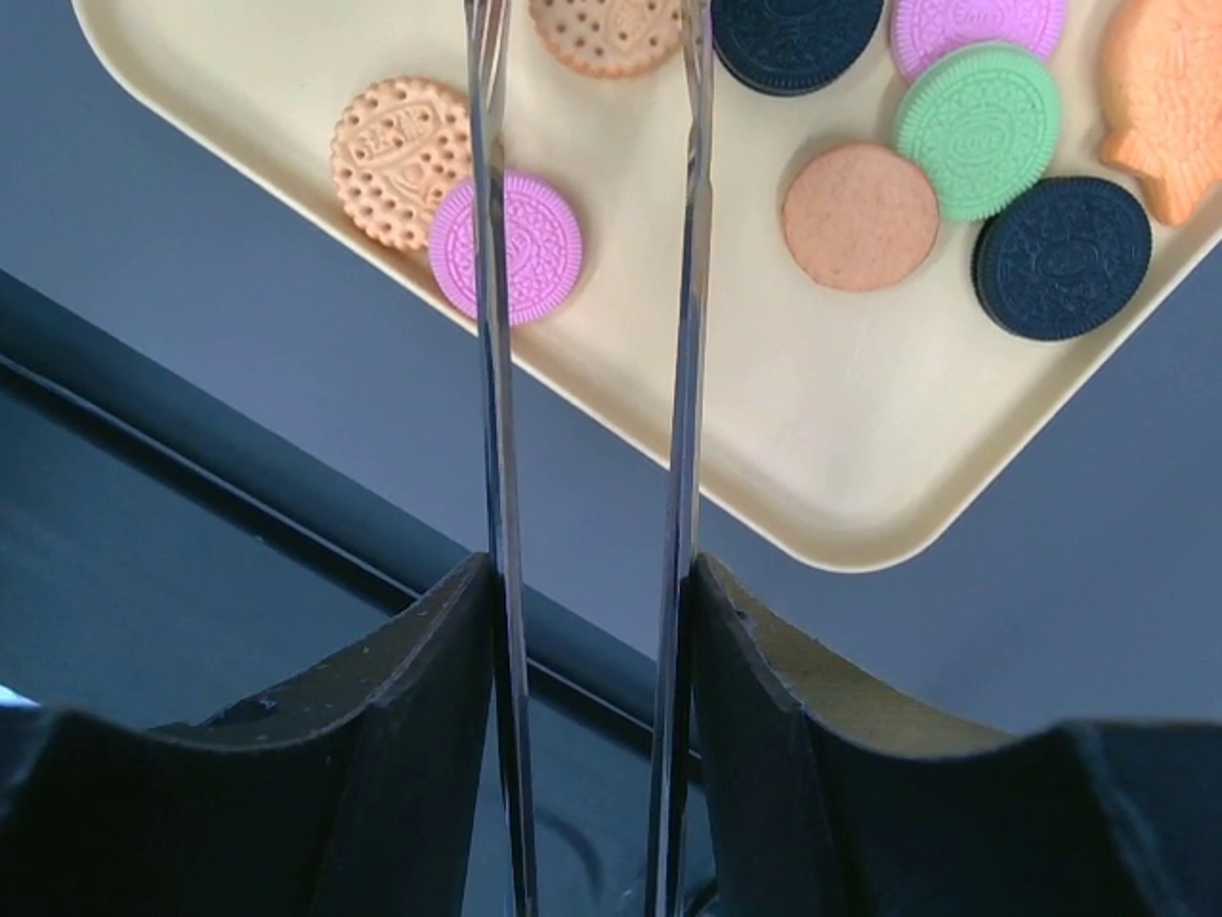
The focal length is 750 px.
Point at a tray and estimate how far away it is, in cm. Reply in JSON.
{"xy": [863, 415], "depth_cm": 24.1}
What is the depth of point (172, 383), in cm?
26.3
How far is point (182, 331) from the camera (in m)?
0.25
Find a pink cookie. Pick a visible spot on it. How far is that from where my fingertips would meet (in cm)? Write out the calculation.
Where the fingertips would meet: pixel (592, 566), depth ≈ 14.9 cm
Pink cookie: pixel (930, 29), depth ≈ 19.8 cm
Forward = object depth − fingertip depth = 19.8 − 14.9 = 4.9 cm
Right of the fingertips ≈ 9.0 cm
Down from the fingertips ≈ -13.7 cm
Total distance = √(forward² + right² + down²) = √(4.9² + 9.0² + (-13.7)²) = 17.1 cm
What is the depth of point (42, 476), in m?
0.27
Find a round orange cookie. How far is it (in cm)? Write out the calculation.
Location: (860, 214)
Edge pixels: (783, 217), (938, 217)
Apparent span = 938 − 783 = 155 px
Actual span ≈ 4.2 cm
Distance from the camera = focal length × actual span / apparent span = 750 × 4.2 / 155 = 20.3 cm
